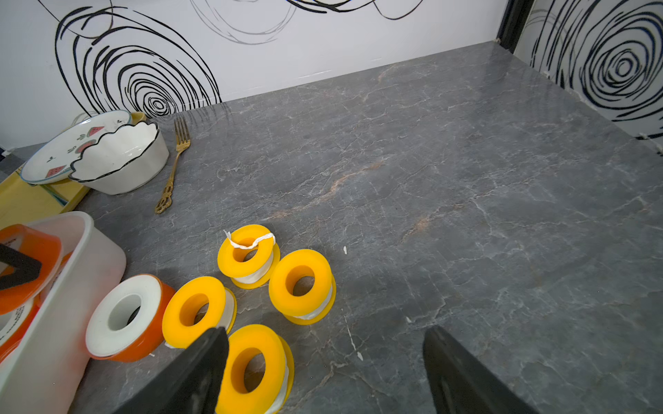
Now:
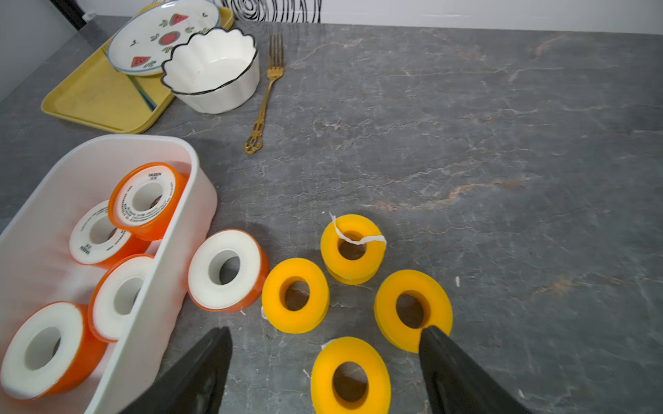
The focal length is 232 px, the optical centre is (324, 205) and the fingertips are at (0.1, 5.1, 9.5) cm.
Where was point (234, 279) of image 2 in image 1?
[134, 318]
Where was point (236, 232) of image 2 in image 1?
[138, 277]
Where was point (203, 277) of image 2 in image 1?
[102, 329]
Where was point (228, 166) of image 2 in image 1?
[140, 229]
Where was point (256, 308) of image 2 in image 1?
[164, 344]
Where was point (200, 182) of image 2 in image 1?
[98, 241]
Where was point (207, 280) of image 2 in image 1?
[105, 330]
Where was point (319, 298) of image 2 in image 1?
[217, 304]
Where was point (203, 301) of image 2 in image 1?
[100, 352]
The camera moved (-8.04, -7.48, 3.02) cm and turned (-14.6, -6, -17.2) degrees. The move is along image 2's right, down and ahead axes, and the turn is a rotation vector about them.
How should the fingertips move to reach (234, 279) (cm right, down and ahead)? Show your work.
In image 1: (134, 318)
Lens distortion: small
With the camera's turn undone = (134, 318) rotated by (14.6, 6, 17.2) degrees = (167, 198)
Shift in y = 198 - 279 = -81 px
Pixels from centre = 198 - 205 = -7 px
Depth = (focal length * move down - pixels from centre * move ahead) / shift = (232 * (-7.48) - (-7) * 3.02) / (-81) = (-1735.36 - (-21.14)) / (-81) = -1714.22 / (-81) = 21.2 cm
Right of the camera ~ -8.2 cm
Down from the camera ~ 6.2 cm
Offset = (right, down, depth) - fingertips = (-8.2, 6.2, 21.2) - (0.1, 5.1, 9.5) = (-8.3, 1.1, 11.7) cm
Between the fingers? no
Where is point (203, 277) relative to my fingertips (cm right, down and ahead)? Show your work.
In image 1: (102, 329)
Lens distortion: small
With the camera's turn undone = (102, 329) rotated by (14.6, 6, 17.2) degrees = (141, 199)
Shift in y = 199 - 277 = -78 px
Pixels from centre = 199 - 205 = -6 px
Depth = (focal length * move down - pixels from centre * move ahead) / shift = (232 * (-7.48) - (-6) * 3.02) / (-78) = (-1735.36 - (-18.12)) / (-78) = -1717.24 / (-78) = 22.0 cm
Right of the camera ~ -11.4 cm
Down from the camera ~ 6.4 cm
Offset = (right, down, depth) - fingertips = (-11.4, 6.4, 22.0) - (0.1, 5.1, 9.5) = (-11.5, 1.3, 12.5) cm
Between the fingers? no
